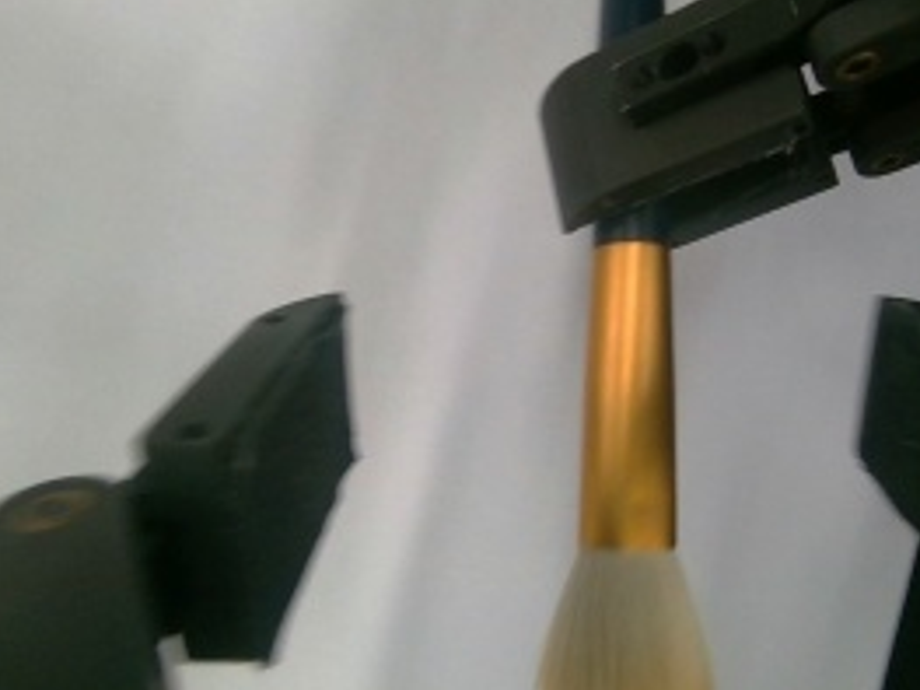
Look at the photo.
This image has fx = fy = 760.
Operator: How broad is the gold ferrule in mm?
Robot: 14 mm
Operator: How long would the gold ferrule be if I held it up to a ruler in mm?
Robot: 47 mm
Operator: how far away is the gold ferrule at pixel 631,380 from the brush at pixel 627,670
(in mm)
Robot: 42 mm
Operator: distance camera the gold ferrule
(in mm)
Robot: 117 mm
